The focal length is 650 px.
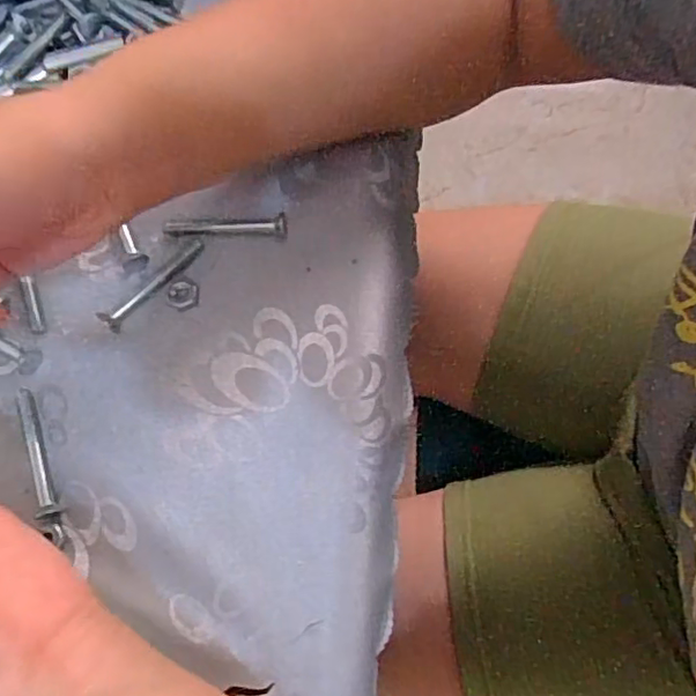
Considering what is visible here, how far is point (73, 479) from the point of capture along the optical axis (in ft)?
0.886

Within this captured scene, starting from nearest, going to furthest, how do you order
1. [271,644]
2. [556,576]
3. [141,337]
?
[271,644], [141,337], [556,576]

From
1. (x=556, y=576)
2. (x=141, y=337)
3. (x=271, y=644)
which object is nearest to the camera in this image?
(x=271, y=644)

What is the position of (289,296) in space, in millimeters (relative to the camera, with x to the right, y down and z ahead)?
(-26, -23, 292)

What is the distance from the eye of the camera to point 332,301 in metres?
0.291

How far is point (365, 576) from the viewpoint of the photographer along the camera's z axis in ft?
0.878

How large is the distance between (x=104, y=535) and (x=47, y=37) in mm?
232

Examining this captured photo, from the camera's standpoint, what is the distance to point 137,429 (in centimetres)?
27.5

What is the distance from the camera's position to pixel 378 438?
0.921ft

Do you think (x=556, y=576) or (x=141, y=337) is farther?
(x=556, y=576)

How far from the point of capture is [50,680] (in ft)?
0.544

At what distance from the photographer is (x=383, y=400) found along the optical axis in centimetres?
28.6

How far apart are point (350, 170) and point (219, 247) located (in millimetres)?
71

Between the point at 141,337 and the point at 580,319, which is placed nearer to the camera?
the point at 141,337

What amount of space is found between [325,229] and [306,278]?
2.5 centimetres

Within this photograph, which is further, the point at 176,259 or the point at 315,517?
the point at 176,259

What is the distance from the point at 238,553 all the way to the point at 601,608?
0.985 feet

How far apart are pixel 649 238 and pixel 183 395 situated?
382 millimetres

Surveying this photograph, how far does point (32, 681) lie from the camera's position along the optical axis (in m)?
0.162

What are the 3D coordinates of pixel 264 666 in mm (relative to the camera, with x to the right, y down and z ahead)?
(-33, 125, 252)

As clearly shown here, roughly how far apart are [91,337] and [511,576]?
340 millimetres

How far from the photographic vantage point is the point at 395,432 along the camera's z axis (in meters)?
0.291

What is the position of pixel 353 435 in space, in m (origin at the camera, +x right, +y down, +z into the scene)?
(0.002, 0.037, 0.277)
